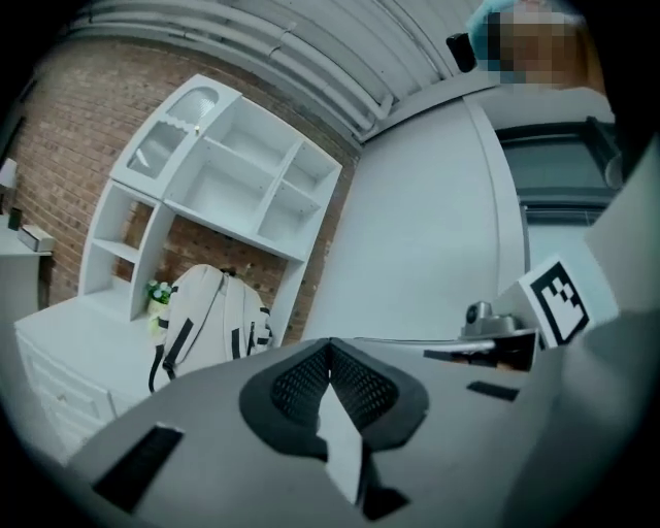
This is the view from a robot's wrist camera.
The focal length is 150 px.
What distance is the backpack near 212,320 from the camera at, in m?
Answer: 0.413 m.
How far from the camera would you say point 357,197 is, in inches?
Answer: 46.9 in.
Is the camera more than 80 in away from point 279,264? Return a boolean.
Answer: False
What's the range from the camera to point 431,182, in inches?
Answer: 28.0 in.
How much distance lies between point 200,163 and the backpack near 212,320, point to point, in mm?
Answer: 745 mm.
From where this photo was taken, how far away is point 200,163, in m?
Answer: 0.563 m.
